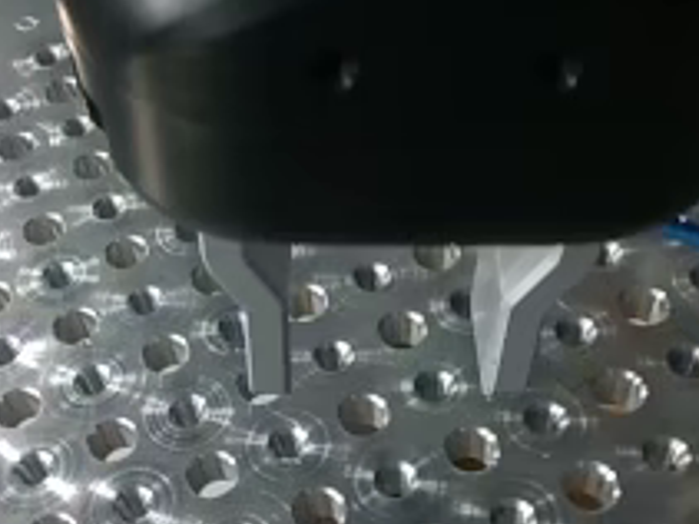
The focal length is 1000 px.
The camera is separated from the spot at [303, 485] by 16.9 cm.
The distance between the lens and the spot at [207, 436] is 17.6 cm.
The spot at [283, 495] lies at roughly 16.8 cm from the camera.
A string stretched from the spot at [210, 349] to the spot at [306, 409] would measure 2.3 cm.
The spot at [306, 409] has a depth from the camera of 17.8 cm.
